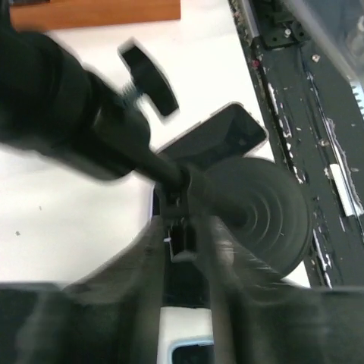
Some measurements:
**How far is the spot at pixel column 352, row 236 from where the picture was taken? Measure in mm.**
404 millimeters

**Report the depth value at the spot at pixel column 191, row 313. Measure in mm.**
388 millimeters

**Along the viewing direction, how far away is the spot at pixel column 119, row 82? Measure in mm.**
463 millimeters

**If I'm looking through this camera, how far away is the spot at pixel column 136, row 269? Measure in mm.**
88 millimeters

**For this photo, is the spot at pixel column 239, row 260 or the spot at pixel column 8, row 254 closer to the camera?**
The spot at pixel column 239, row 260

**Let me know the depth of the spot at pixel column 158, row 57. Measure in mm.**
473 millimeters

